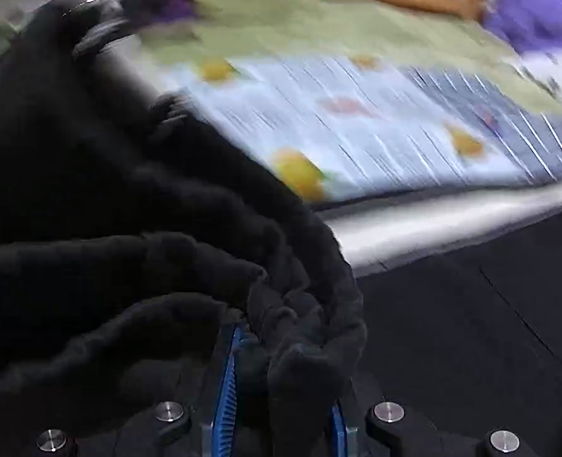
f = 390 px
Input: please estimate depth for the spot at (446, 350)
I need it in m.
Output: 0.228 meters
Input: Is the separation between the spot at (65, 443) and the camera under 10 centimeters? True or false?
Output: true
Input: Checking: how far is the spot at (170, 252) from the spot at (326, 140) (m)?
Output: 0.300 meters
